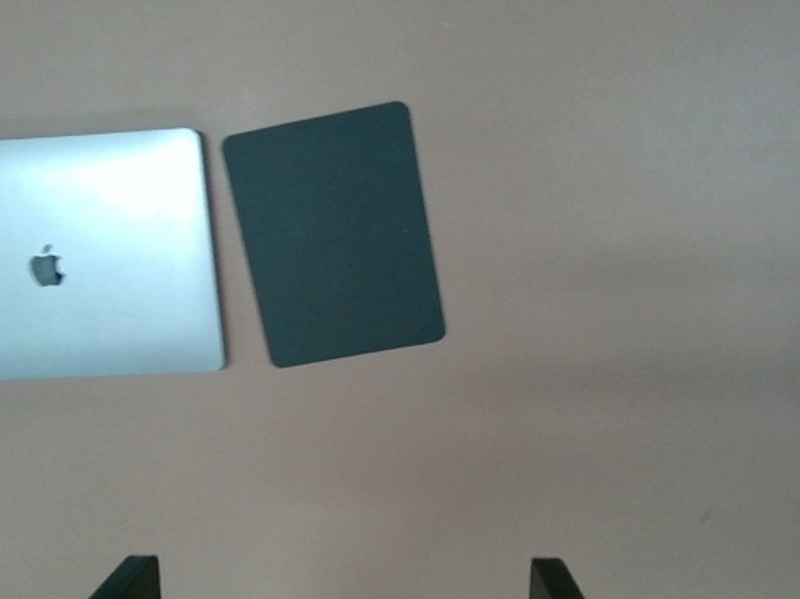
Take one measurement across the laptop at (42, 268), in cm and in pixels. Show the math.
Physical size ≈ 21.1 cm
Edge pixels: (34, 139), (49, 376)
Apparent size = √((49 − 34)² + (376 − 139)²) = 237 px
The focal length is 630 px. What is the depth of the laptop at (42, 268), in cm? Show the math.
Distance = focal length × physical size ÷ apparent size = 630 × 21.1 ÷ 237 = 56.1 cm
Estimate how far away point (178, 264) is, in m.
0.55
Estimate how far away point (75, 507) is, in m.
0.62
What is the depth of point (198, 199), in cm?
53.6
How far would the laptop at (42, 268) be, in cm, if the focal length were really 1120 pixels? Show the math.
Distance = focal length × physical size ÷ apparent size = 1120 × 21.1 ÷ 237 = 99.7 cm
